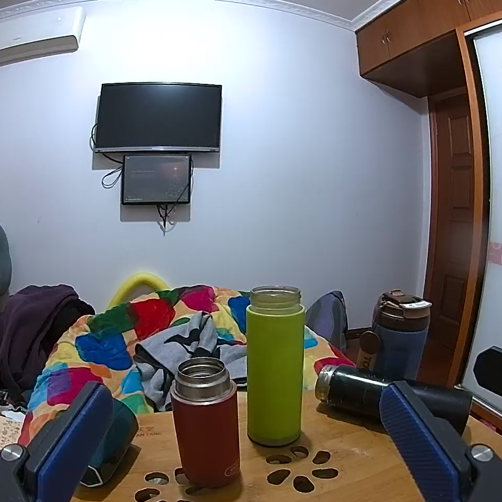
Along the viewing direction, how far away is the red cup seen at (205, 404)? Round it. Reply in plain English.
The depth is 10 inches.
how far apart the red cup seen at (205, 404) and the tall green cup seen at (274, 312)
Round it. Reply in plain English.
~5 inches
Tell me how far into the scene the tall green cup seen at (274, 312) sits, measured from the camera. Round it. Reply in plain English.
Approximately 13 inches.
I'd like to know the width of the tall green cup seen at (274, 312). Round it. Reply in plain English.
About 2 inches, judging by the image.
